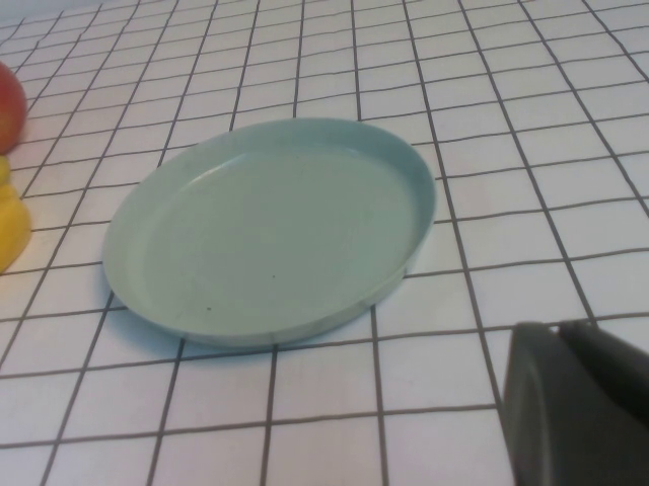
* **depth of the blue-green plate at (269, 228):** 15 inches
* **larger camera distance pixel (601, 297) or pixel (442, 192):** Pixel (442, 192)
* **the blue-green plate at (269, 228) → pixel (206, 55) length:** 13 inches
